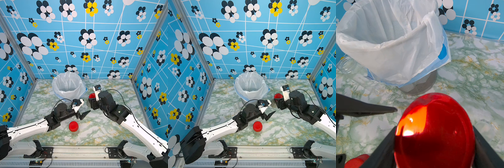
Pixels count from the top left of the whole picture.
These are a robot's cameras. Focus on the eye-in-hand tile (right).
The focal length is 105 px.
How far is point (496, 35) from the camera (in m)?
0.528
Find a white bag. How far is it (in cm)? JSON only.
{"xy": [371, 45], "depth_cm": 18.7}
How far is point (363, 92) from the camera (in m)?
0.450
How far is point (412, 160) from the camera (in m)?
0.076
